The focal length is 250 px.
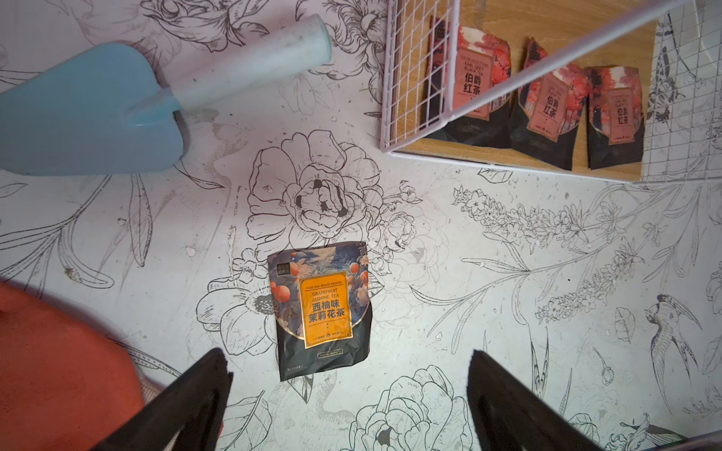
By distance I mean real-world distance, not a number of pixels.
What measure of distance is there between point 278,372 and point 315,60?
0.210m

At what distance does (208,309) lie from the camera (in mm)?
181

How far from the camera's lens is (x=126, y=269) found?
0.548ft

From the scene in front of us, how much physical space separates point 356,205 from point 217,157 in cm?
10.5

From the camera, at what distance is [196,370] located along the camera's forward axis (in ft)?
0.268

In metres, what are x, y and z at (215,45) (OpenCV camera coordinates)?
(-0.091, -0.113, 0.173)

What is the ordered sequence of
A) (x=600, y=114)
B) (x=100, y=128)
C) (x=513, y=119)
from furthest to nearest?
1. (x=600, y=114)
2. (x=513, y=119)
3. (x=100, y=128)

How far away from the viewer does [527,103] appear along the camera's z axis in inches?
8.67

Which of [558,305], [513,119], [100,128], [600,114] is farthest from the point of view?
[558,305]

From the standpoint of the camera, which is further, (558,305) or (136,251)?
(558,305)

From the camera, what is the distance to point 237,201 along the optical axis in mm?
182

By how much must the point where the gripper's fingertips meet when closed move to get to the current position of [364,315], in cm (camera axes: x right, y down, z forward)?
(1.2, 2.0, 10.9)

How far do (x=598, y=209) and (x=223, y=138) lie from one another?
372mm

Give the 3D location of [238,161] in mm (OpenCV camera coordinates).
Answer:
(-79, -40, 181)

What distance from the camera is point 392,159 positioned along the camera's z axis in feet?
0.688

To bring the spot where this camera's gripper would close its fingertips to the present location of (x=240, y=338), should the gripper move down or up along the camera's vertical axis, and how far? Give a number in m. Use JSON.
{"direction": "down", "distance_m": 0.031}

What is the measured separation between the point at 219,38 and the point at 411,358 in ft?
0.912

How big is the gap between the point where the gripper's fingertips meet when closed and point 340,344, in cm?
11.1

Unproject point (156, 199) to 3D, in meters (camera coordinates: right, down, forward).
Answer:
(-0.129, -0.013, 0.169)

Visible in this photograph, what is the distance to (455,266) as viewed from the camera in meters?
0.231

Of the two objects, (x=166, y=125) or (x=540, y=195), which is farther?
(x=540, y=195)

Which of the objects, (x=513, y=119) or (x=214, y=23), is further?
(x=513, y=119)

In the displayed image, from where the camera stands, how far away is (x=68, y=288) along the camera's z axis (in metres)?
0.160

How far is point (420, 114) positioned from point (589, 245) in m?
0.242

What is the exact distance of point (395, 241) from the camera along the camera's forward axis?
215 mm

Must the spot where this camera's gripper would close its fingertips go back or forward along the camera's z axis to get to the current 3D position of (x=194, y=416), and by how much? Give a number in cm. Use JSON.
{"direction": "back", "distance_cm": 1.9}

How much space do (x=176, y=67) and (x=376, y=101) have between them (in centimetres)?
14.2
